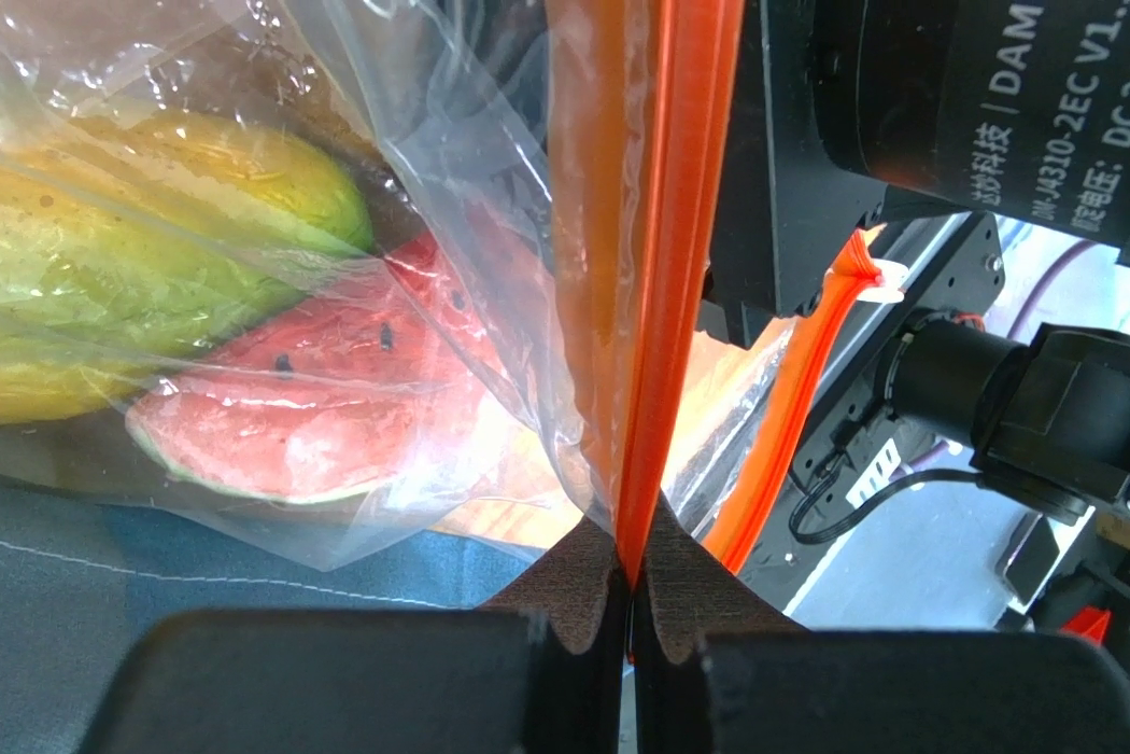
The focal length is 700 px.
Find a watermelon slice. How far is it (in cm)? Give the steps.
Pixel: (325, 407)
Opposite edges: (276, 317), (361, 492)
Span in pixels = √((361 - 276)² + (492 - 317)²) = 195 px
Real span ≈ 4.6 cm
Depth = focal length × real span / span in pixels = 700 × 4.6 / 195 = 16.5 cm
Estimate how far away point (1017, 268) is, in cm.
46.7
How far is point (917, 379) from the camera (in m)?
0.385
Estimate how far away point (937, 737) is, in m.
0.030
